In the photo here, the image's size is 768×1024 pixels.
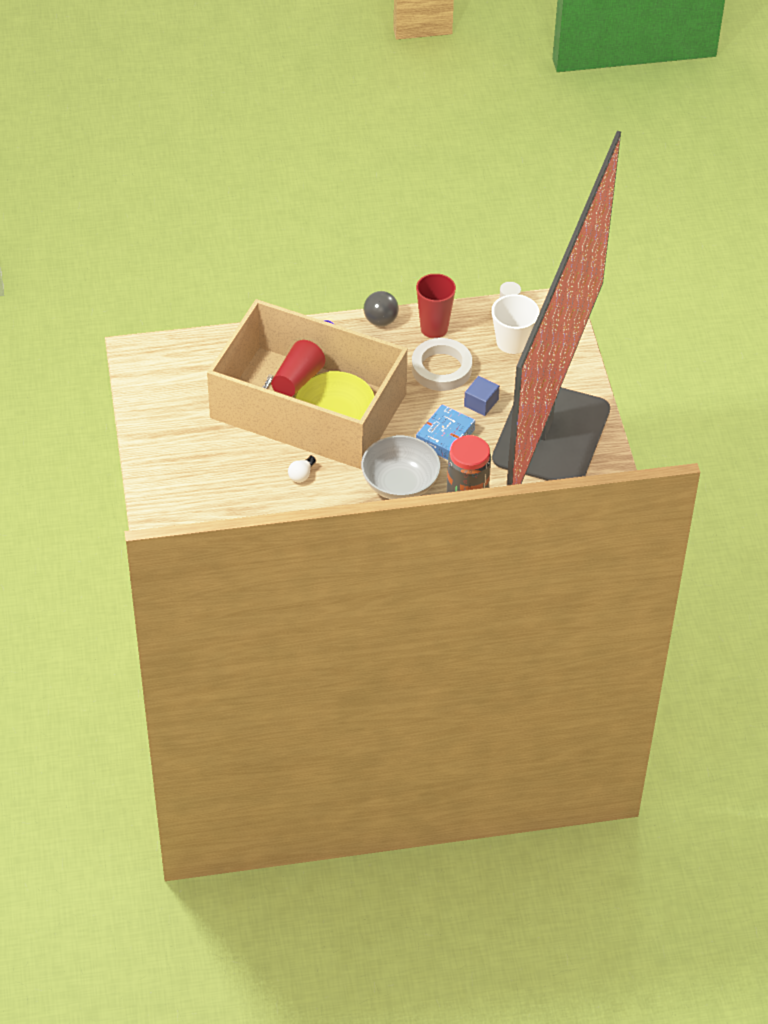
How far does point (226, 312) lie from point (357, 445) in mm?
1387

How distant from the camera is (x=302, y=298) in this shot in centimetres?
543.2

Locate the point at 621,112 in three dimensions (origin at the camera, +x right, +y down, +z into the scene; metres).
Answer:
(0.597, -1.004, 5.868)

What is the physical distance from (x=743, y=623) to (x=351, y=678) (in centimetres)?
114.6

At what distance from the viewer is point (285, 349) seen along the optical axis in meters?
4.295

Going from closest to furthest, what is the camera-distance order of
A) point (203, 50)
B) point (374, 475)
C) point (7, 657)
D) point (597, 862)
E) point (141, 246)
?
point (374, 475) → point (597, 862) → point (7, 657) → point (141, 246) → point (203, 50)

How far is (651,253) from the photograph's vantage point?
5543 mm

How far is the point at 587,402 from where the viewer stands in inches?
166.75

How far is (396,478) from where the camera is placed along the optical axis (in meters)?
4.121

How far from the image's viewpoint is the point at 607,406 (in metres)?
4.230

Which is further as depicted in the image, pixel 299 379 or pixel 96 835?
pixel 96 835

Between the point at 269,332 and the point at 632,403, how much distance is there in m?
1.228

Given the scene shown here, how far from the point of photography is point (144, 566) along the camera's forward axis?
12.132 feet

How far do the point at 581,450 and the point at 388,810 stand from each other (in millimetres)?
780

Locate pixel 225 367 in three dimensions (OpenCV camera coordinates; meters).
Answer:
(-0.284, -0.259, 4.181)

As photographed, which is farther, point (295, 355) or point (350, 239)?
point (350, 239)

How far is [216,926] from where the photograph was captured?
437.0 centimetres
